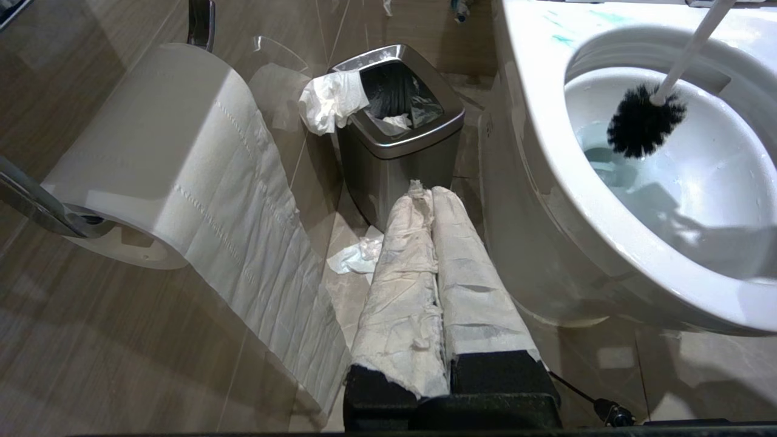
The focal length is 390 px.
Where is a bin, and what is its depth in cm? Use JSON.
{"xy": [392, 155], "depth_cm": 62.4}
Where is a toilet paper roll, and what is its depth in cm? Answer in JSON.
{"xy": [171, 165], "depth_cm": 18.0}
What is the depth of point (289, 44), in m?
0.549
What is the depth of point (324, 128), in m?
0.637
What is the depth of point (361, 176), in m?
0.731
